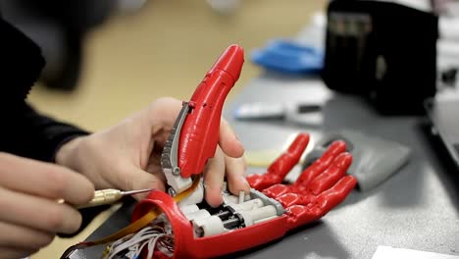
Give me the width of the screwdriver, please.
1.1 cm.
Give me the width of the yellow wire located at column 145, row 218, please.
0.7 cm.
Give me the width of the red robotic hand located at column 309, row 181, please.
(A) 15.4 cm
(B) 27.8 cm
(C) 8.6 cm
(C) 8.6 cm
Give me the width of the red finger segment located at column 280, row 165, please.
1.6 cm.
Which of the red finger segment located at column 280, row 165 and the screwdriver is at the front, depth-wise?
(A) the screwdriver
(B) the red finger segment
(A) the screwdriver
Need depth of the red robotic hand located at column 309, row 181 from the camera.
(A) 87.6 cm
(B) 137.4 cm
(A) 87.6 cm
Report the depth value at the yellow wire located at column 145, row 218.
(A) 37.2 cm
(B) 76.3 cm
(B) 76.3 cm
